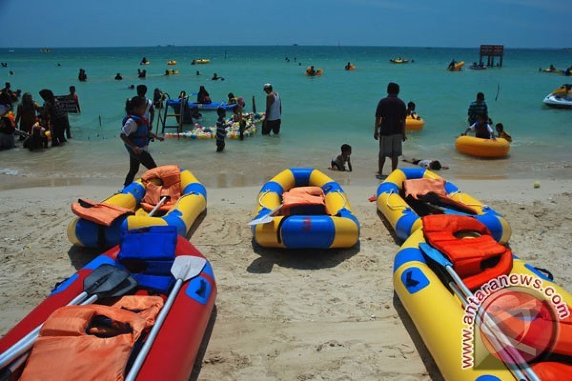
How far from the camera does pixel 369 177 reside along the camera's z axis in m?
7.70

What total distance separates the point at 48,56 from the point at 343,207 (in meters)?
81.4

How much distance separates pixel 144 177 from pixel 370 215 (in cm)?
278

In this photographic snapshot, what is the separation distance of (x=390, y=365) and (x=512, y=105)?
18.1 m

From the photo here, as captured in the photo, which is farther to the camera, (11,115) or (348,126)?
(348,126)

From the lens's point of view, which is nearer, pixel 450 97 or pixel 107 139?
pixel 107 139

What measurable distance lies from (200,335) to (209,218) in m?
2.63

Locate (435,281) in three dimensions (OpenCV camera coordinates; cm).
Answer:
(103, 63, 313)

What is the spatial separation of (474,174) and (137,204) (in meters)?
5.82

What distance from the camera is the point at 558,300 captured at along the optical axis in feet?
9.10

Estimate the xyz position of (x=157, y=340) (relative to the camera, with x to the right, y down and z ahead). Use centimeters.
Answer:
(-71, 83, 251)

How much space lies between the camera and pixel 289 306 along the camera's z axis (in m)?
3.56

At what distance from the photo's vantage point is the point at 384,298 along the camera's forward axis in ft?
12.0

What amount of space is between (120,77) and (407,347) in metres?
28.2

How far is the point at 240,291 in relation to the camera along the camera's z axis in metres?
3.78

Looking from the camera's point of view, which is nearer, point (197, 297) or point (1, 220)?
point (197, 297)

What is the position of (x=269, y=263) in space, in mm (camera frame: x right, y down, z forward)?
(-155, 685, 4285)

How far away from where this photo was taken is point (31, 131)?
10.0 meters

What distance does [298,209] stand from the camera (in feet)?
15.8

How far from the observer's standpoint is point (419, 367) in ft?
9.36

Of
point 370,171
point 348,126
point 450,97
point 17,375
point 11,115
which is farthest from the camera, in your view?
point 450,97

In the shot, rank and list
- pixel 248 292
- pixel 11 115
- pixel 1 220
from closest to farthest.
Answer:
pixel 248 292 < pixel 1 220 < pixel 11 115

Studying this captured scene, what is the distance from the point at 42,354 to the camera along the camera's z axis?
2270mm
